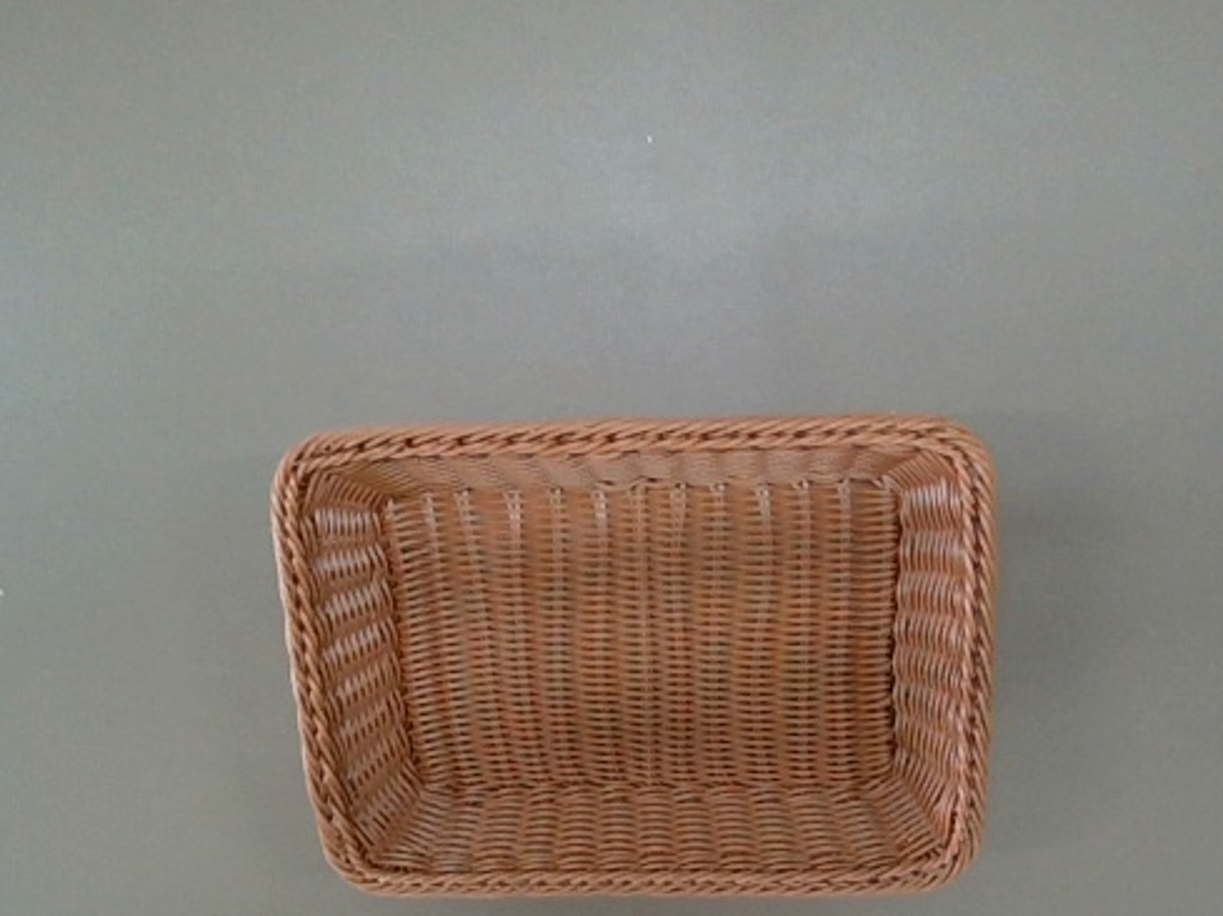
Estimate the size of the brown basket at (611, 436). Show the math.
True size: about 34.3 cm
Edges: (291, 665), (994, 652)
Size in pixels = sqrt((994 - 291)^2 + (665 - 652)^2) = 703 px
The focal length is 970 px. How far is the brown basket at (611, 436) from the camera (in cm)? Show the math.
Depth = focal length * true size / size in pixels = 970 * 34.3 / 703 = 47.3 cm
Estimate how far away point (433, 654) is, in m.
0.53
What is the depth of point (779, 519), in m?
0.51
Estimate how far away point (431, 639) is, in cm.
53.2
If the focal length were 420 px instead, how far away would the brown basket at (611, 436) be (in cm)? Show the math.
Depth = focal length * true size / size in pixels = 420 * 34.3 / 703 = 20.5 cm
